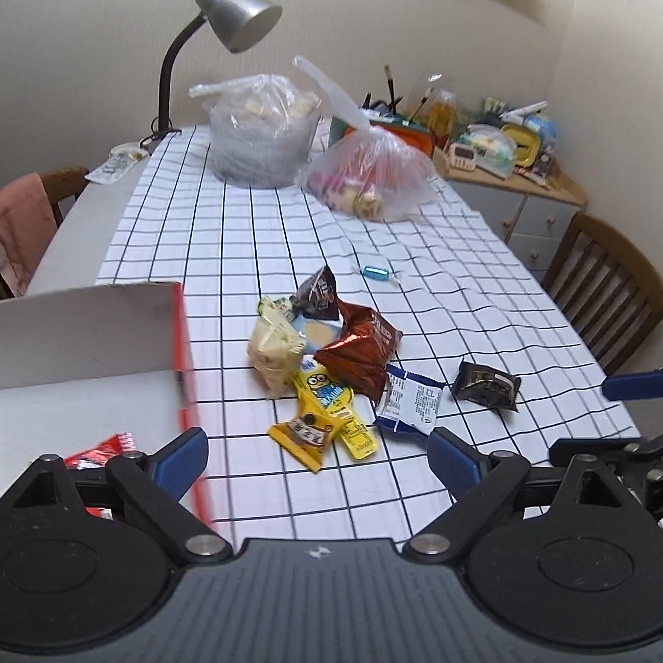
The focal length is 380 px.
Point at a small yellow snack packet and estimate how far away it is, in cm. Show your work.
Pixel: (306, 434)
Endpoints: (290, 453), (325, 411)
Span in pixels = √((325 - 290)² + (453 - 411)²) = 55 px
Physical span ≈ 4.8 cm
Distance from the camera = focal length × physical span / span in pixels = 380 × 4.8 / 55 = 33.2 cm
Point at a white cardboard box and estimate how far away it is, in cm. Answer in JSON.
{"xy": [20, 379], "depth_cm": 30.2}
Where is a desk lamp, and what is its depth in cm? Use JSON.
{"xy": [238, 24], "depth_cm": 50.8}
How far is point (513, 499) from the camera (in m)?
0.074
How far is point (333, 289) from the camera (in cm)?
43.3
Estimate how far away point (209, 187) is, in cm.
65.2
